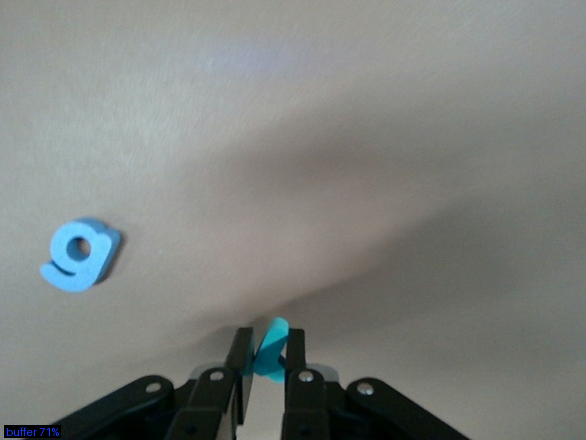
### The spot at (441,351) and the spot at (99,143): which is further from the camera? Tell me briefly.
The spot at (441,351), I'd say.

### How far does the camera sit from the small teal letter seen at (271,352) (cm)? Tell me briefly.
Roughly 15.0 cm from the viewpoint.

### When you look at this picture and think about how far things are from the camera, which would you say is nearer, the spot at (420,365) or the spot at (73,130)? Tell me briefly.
Pretty sure it's the spot at (73,130).

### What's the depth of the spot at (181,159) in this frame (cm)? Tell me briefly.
Somewhere near 15.2 cm.

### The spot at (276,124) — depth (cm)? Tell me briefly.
Looks like 15.1 cm.

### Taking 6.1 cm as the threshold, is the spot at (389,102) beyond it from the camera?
yes

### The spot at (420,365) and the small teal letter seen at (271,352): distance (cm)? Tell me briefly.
My estimate is 8.2 cm.

